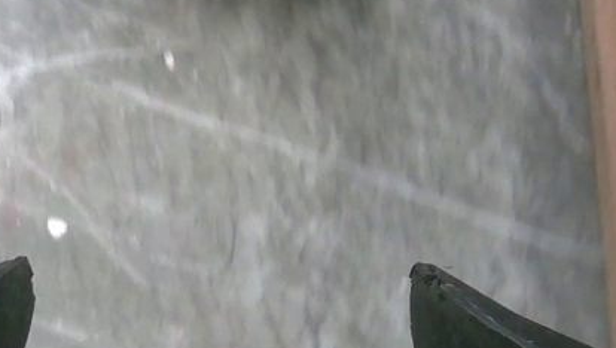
Input: What is the depth value of point (x=554, y=253)? Measure in inches.
Output: 14.2
Input: What is the depth value of point (x=601, y=247)? Measure in inches.
Output: 14.4
Input: What is the depth value of point (x=133, y=286)? Measure in inches.
Output: 12.6
